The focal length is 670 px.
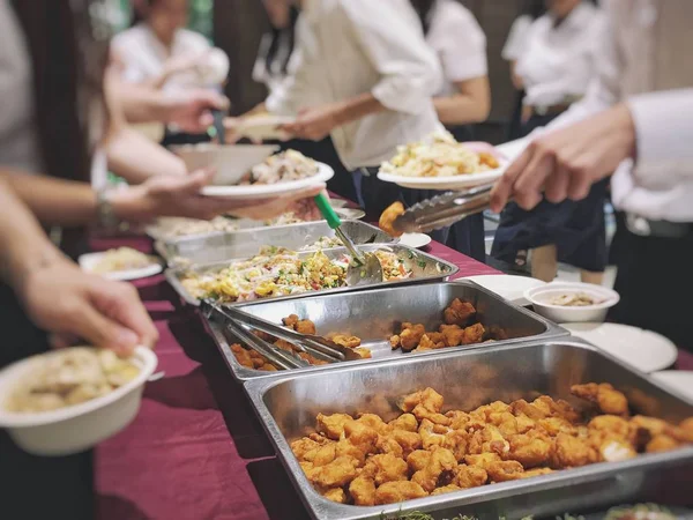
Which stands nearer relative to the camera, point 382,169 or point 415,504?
point 415,504

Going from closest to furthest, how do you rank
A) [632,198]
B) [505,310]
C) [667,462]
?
1. [667,462]
2. [632,198]
3. [505,310]

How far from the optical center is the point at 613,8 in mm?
1006

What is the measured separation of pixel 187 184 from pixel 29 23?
9.5 inches

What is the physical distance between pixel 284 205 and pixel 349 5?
827 mm

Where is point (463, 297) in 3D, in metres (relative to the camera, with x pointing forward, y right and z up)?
(1.68, 0.29, -0.09)

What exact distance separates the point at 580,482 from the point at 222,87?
2.54 ft

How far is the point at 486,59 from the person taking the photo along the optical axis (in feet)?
5.62

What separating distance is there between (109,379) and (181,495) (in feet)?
1.17

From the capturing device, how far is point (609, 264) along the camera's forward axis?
4.05 ft

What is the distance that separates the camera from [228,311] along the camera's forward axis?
4.85 ft

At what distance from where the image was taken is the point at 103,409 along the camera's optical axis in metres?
0.68

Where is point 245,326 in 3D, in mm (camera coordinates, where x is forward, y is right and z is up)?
(1458, -219, -144)

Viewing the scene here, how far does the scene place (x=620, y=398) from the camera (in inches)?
41.4

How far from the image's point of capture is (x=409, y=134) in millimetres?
2166

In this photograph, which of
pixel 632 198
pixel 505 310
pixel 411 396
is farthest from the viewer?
pixel 505 310

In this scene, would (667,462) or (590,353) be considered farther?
(590,353)

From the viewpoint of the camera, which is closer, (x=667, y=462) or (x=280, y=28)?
(x=667, y=462)

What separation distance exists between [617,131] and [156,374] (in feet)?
2.39

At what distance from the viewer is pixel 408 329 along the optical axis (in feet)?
5.29

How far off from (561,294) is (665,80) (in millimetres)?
594

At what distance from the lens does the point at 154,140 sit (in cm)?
84

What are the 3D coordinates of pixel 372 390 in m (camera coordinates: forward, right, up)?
(1.32, 0.05, -0.25)
